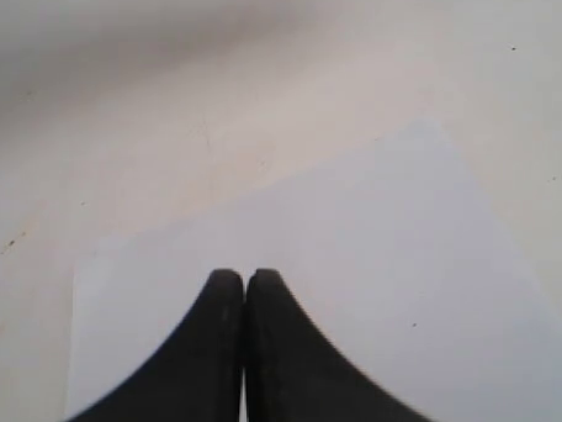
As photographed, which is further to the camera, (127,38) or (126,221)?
(127,38)

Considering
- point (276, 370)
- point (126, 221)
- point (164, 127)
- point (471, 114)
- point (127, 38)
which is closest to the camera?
point (276, 370)

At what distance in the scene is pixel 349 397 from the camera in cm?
7.4

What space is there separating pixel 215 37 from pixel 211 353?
449mm

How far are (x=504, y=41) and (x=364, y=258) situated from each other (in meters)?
0.17

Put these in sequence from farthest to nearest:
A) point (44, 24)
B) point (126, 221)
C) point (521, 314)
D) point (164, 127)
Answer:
point (44, 24), point (164, 127), point (126, 221), point (521, 314)

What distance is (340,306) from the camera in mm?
290

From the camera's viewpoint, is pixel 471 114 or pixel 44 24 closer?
pixel 471 114

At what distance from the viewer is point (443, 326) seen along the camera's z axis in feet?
0.88

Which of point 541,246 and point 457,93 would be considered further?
point 457,93

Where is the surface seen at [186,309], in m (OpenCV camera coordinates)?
(-0.050, 0.052, 0.321)

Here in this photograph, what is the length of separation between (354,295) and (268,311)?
0.20 meters

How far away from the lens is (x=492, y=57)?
1.204 ft

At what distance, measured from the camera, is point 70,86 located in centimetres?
53.3

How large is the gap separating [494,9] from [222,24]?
0.721 feet

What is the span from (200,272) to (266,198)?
58mm

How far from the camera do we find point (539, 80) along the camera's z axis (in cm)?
34.2

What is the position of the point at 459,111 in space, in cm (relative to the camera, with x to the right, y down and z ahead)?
(9.9, -5.6, 34.8)

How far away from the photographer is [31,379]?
33.0 centimetres

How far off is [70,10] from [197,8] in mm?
187

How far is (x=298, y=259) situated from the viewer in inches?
12.45

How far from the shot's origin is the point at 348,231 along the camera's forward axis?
0.32 meters

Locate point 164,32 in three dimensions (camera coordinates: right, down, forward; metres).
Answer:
(-0.105, -0.161, 0.536)
